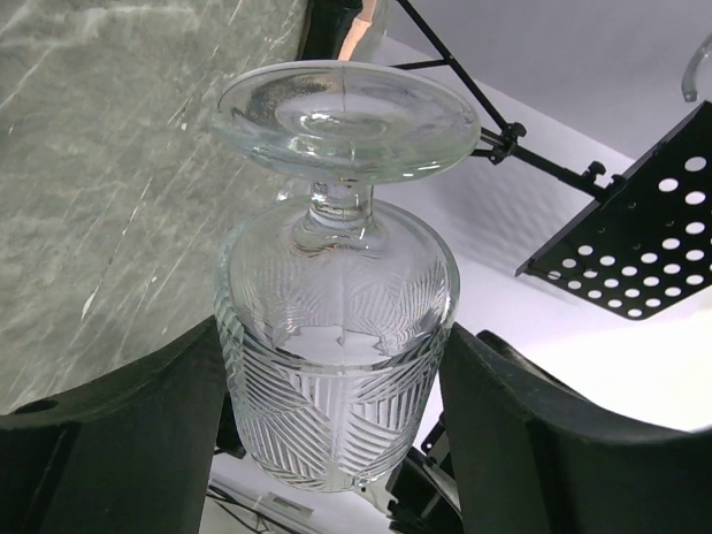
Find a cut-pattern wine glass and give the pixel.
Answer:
(335, 372)

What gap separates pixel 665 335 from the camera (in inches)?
37.47

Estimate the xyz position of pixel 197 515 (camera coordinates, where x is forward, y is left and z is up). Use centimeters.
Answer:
(10.8, 3.9, -6.0)

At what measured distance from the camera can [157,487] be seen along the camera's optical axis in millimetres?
86

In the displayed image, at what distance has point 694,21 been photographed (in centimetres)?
61.9

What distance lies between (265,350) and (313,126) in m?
0.05

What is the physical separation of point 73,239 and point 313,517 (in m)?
0.90

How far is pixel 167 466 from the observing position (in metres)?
0.09

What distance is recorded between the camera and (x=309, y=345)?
4.24 inches

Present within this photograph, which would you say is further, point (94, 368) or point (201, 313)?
point (201, 313)

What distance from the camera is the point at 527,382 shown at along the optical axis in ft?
0.30

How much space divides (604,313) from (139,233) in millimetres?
939

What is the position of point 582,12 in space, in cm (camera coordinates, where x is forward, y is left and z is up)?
(68.3, -34.6, 38.9)

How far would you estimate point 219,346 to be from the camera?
123mm

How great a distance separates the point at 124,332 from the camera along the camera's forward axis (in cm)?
38.4

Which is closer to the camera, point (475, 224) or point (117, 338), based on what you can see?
point (117, 338)

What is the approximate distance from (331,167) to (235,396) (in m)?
0.08

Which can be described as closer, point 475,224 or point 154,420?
point 154,420
